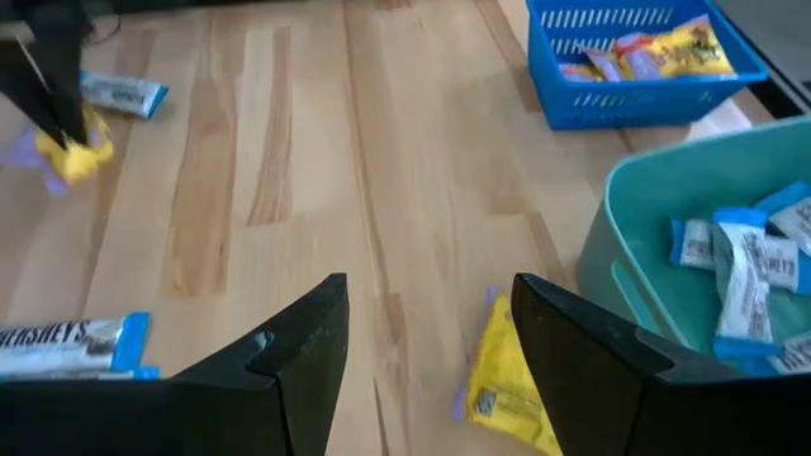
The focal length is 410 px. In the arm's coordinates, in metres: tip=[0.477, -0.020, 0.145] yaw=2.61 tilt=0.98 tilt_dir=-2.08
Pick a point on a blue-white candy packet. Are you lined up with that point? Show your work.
Blue-white candy packet: at (741, 341)
Where the gripper would land if lowered straight down: (428, 412)
Error right in the picture ≈ 0.179 m
Error up in the picture ≈ 0.035 m
Picture right, in the arm's axes = (cos(yaw), sin(yaw)) = (cos(2.61), sin(2.61)) = (-0.862, 0.507)
Picture up, in the arm's axes = (-sin(yaw), cos(yaw)) = (-0.507, -0.862)
Move = error right × picture right + error up × picture up = 0.179 × (-0.862, 0.507) + 0.035 × (-0.507, -0.862) = (-0.172, 0.061) m
New position = tip + move = (0.477, -0.020) + (-0.172, 0.061) = (0.305, 0.041) m
Length of the move = √((-0.172)² + 0.061²) = 0.182 m
Lined up (within 0.02 m)? 0.182 ≥ 0.02, so no
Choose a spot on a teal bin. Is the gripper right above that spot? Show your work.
Teal bin: at (705, 175)
Where the gripper would land if lowered straight down: (428, 412)
Error right in the picture ≈ 0.171 m
Error up in the picture ≈ 0.122 m
Picture right, in the arm's axes = (cos(yaw), sin(yaw)) = (cos(2.61), sin(2.61)) = (-0.862, 0.507)
Picture up, in the arm's axes = (-sin(yaw), cos(yaw)) = (-0.507, -0.862)
Move = error right × picture right + error up × picture up = 0.171 × (-0.862, 0.507) + 0.122 × (-0.507, -0.862) = (-0.209, -0.018) m
New position = tip + move = (0.477, -0.020) + (-0.209, -0.018) = (0.268, -0.038) m
Length of the move = √((-0.209)² + (-0.018)²) = 0.210 m
Lined up (within 0.02 m)? 0.210 ≥ 0.02, so no
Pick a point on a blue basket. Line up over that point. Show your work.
Blue basket: at (570, 23)
Where the gripper would land if lowered straight down: (428, 412)
Error right in the picture ≈ 0.132 m
Error up in the picture ≈ 0.305 m
Picture right, in the arm's axes = (cos(yaw), sin(yaw)) = (cos(2.61), sin(2.61)) = (-0.862, 0.507)
Picture up, in the arm's axes = (-sin(yaw), cos(yaw)) = (-0.507, -0.862)
Move = error right × picture right + error up × picture up = 0.132 × (-0.862, 0.507) + 0.305 × (-0.507, -0.862) = (-0.268, -0.196) m
New position = tip + move = (0.477, -0.020) + (-0.268, -0.196) = (0.209, -0.216) m
Length of the move = √((-0.268)² + (-0.196)²) = 0.332 m
Lined up to begin with (within 0.02 m)? 0.332 ≥ 0.02, so no
